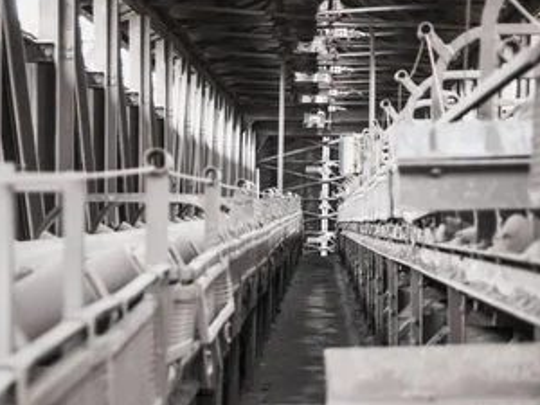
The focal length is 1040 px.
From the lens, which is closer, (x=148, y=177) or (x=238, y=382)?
(x=148, y=177)

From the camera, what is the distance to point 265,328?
49.1ft

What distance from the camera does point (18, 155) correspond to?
25.9ft

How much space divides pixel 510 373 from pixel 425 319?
5701 millimetres

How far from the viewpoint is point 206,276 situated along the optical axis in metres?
5.38

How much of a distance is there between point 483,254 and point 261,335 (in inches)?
372

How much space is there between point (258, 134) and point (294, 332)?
53.0 ft

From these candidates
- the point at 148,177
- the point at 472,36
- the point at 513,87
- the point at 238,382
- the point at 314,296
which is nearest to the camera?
the point at 148,177

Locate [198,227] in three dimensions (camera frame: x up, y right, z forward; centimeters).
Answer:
(-21, -59, 871)

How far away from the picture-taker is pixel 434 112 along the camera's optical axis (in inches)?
306

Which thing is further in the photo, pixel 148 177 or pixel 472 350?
pixel 148 177

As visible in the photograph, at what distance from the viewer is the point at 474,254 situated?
5.17m

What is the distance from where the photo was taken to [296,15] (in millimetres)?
15830

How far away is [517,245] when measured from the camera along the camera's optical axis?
4444 millimetres

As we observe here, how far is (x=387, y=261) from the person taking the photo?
1208 cm

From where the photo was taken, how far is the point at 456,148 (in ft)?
14.3

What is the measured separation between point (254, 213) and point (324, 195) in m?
18.2

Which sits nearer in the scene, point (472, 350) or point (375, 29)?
point (472, 350)

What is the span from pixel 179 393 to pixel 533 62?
2659 mm

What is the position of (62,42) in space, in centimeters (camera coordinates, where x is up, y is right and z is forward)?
(144, -186, 956)

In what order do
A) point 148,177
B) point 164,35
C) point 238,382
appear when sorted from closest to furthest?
point 148,177, point 238,382, point 164,35

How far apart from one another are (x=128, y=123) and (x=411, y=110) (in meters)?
4.13

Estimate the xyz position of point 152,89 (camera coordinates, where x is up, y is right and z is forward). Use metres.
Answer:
(1.60, -1.66, 14.94)
